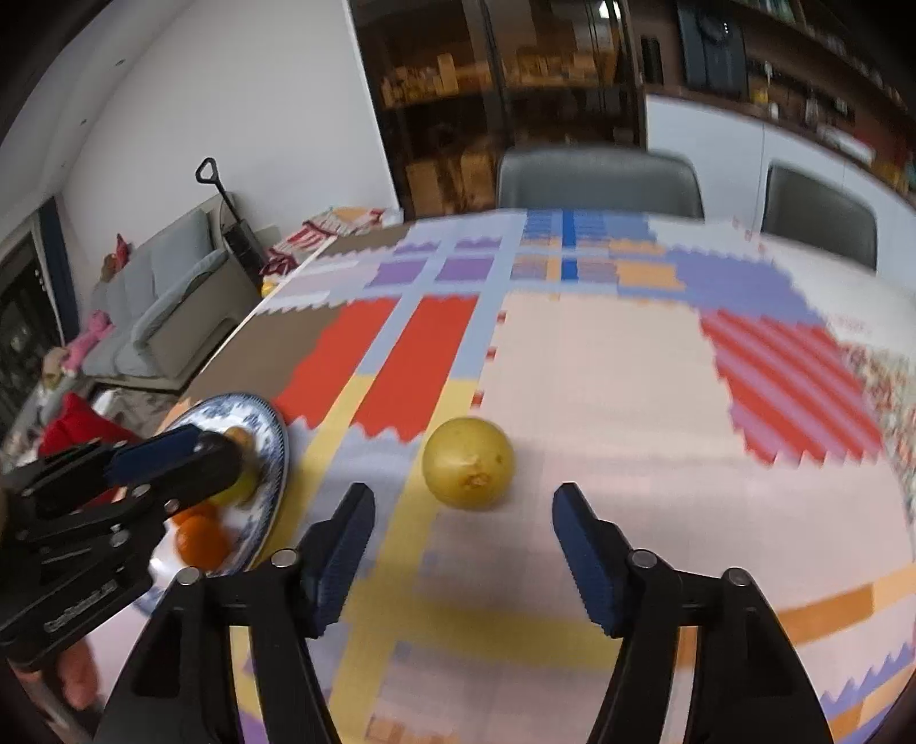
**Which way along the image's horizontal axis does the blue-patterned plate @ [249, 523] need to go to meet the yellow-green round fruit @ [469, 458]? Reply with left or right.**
Right.

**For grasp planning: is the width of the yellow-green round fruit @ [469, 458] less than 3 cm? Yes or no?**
No.

